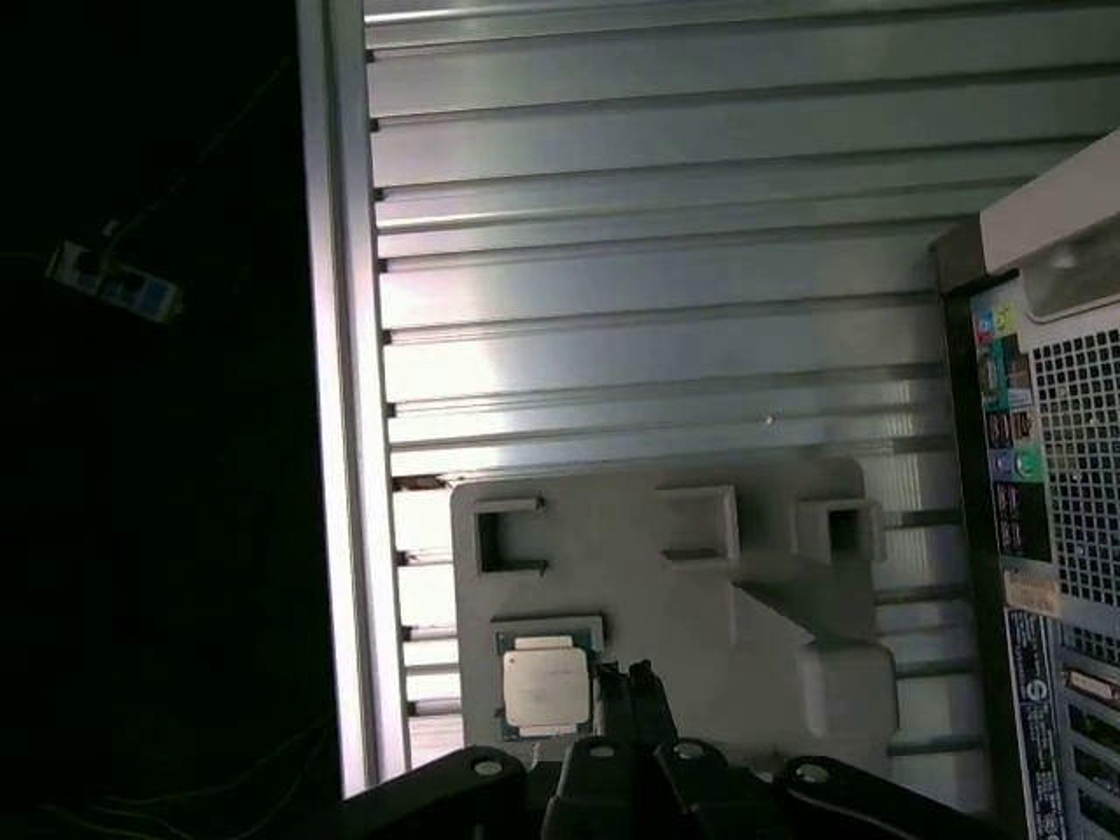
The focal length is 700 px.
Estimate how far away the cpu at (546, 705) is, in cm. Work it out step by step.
True size ≈ 4.3 cm
Edges: (545, 652), (548, 736)
Size in the image = √((548 − 545)² + (736 − 652)²) = 84 px
Depth = focal length × true size / size in the image = 700 × 4.3 / 84 = 35.8 cm
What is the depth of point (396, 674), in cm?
36.7
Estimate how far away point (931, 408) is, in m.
0.369
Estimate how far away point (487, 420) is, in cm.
37.3
